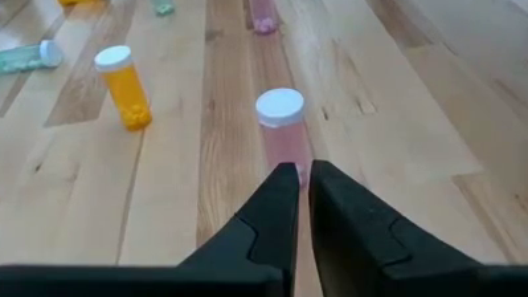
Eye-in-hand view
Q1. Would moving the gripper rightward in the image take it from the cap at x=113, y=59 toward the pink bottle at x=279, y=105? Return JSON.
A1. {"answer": "yes"}

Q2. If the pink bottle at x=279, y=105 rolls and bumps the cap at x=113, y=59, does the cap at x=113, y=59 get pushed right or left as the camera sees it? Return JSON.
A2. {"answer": "left"}

